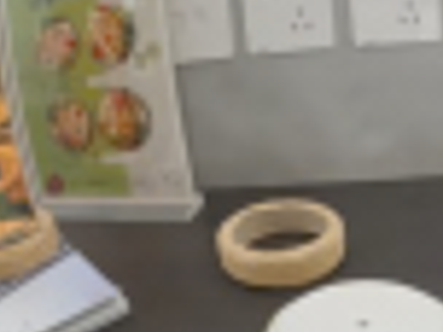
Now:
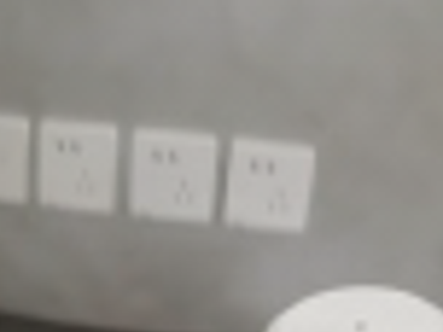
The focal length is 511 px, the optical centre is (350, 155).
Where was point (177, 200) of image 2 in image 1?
[403, 22]
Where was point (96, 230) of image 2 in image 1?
[317, 70]
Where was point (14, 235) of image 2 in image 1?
[221, 96]
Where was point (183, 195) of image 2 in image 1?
[409, 15]
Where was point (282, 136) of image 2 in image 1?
out of view
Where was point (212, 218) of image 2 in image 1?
out of view
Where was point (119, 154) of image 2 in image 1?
out of view
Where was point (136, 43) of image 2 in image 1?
out of view
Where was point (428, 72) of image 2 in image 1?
out of view
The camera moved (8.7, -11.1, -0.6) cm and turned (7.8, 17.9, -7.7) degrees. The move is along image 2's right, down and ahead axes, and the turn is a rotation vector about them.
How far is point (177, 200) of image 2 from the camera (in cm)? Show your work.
Same point in image 1: (403, 22)
Lens distortion: too large to triangulate
Estimated depth ≈ 50.4 cm
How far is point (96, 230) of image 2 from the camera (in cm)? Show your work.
Same point in image 1: (317, 70)
Lens distortion: too large to triangulate
Estimated depth ≈ 48.9 cm
